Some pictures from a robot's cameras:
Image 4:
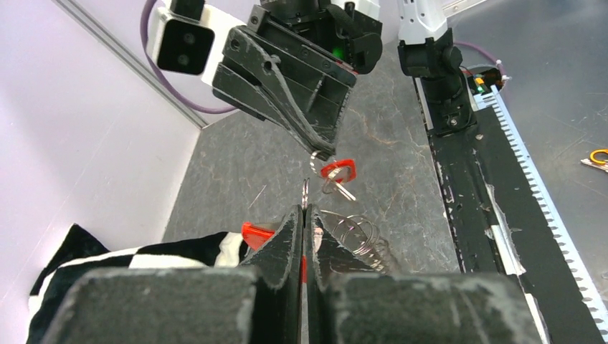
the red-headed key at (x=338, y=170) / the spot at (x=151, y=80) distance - 97.2 cm
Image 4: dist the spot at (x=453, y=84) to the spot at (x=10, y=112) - 88.3 cm
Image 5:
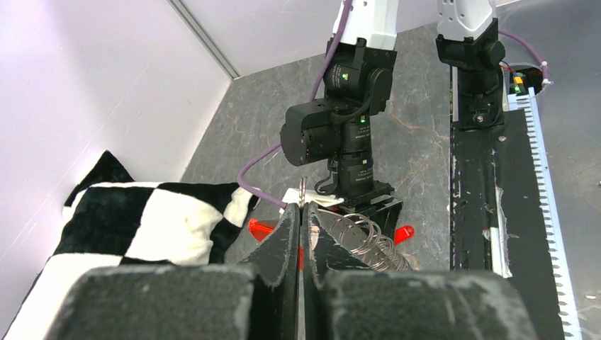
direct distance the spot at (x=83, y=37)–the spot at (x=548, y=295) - 99.6 cm
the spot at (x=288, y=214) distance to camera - 12.6 cm
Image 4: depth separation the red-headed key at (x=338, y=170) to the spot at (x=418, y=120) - 41.5 cm
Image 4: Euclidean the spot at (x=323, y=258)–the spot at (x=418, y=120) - 57.3 cm
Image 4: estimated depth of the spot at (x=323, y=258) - 8.5 cm
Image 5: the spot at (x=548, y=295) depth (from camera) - 36.1 cm
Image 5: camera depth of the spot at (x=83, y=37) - 71.1 cm
